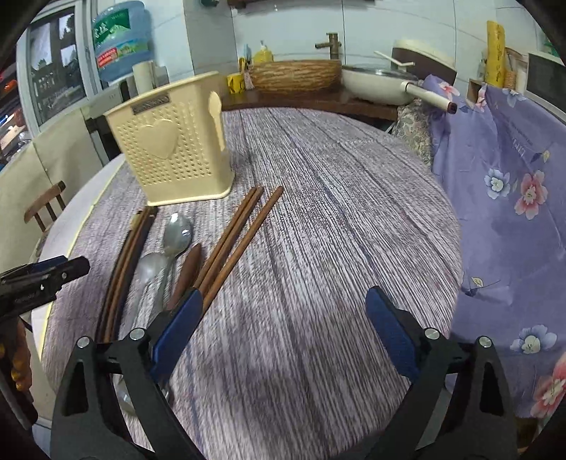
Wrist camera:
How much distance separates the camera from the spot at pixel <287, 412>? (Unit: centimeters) 10.5
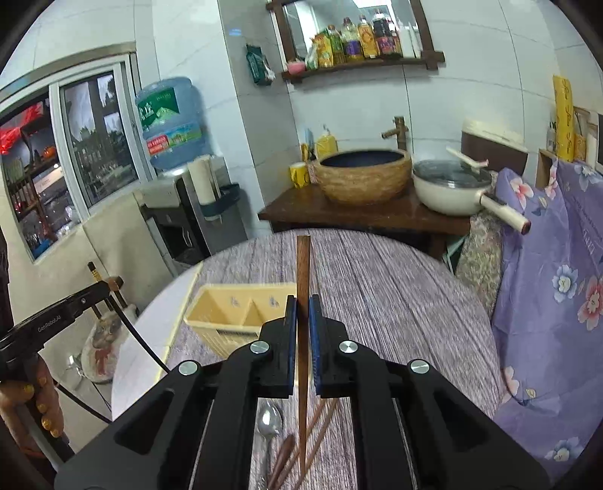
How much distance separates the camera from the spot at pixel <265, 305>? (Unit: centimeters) 30.8
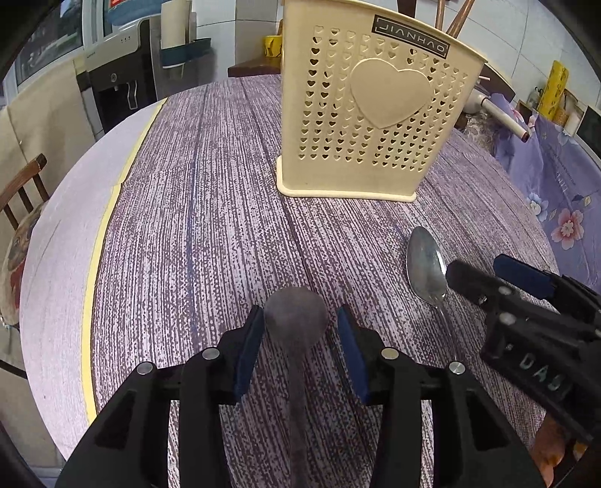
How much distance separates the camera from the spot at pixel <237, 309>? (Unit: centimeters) 13.0
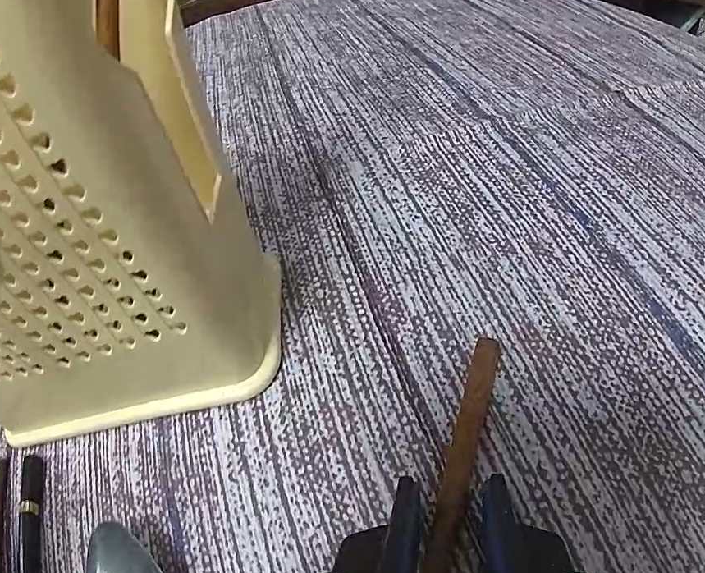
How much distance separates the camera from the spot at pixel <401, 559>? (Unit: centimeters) 8.1
